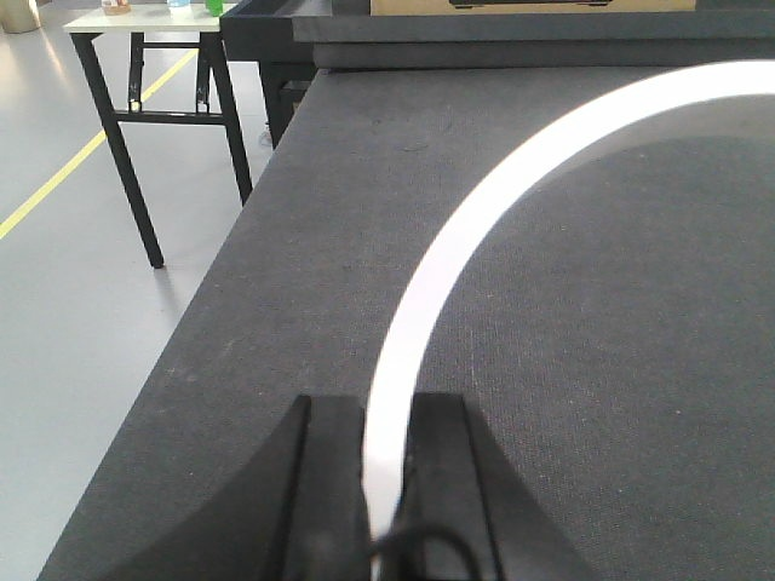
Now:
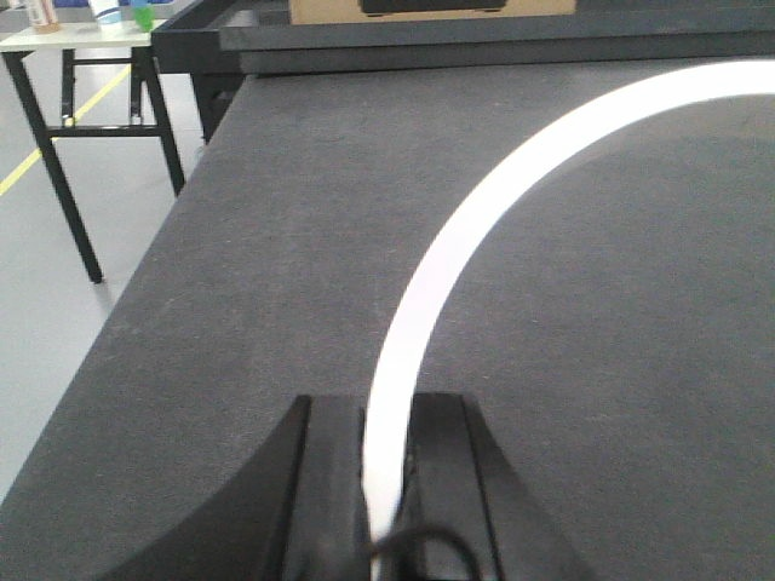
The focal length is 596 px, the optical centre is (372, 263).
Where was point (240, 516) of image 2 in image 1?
on the gripper
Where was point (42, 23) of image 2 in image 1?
[112, 4]
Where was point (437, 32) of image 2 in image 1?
[534, 26]
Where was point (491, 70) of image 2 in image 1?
[593, 72]
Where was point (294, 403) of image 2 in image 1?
on the gripper
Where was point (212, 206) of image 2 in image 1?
[279, 222]
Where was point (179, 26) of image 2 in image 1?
[249, 10]
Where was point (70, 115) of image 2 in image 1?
[137, 99]
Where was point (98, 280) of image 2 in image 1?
[159, 265]
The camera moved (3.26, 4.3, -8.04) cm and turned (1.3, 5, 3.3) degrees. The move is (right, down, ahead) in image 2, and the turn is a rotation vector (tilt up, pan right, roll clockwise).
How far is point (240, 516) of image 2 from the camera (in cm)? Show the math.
Same point in image 1: it moves with the camera, so can't triangulate
Depth by eye ~ 7.5 cm
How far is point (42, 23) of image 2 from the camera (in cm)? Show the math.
Same point in image 1: (112, 4)
Lens distortion: small
Corrected for the turn = (112, 4) rotated by (-1.3, -5, -3.3) degrees = (35, 26)
Shift in x = 35 - 42 = -7 px, too small to triangulate
Depth by eye ~ 150.7 cm
